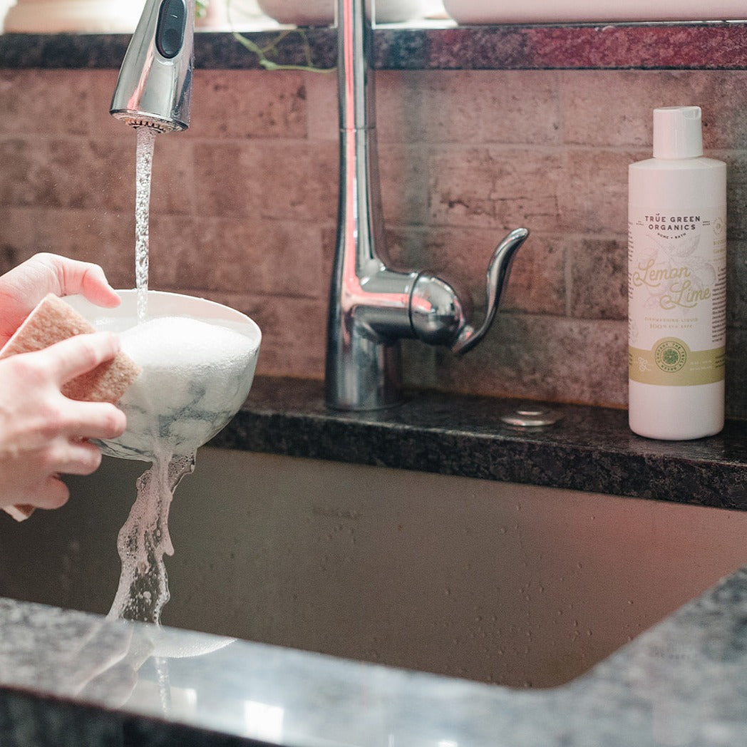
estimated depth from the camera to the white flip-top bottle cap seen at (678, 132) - 994mm
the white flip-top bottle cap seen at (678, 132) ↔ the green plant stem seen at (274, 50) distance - 299mm
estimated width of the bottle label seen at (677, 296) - 56mm
